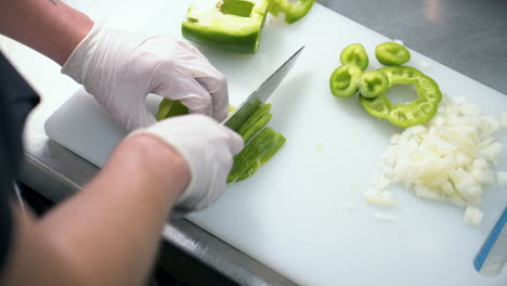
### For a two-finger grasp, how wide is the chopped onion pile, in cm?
11.3 cm

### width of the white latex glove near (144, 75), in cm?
9.7 cm

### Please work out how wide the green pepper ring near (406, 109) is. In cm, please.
8.3 cm

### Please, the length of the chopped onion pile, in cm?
16.0 cm

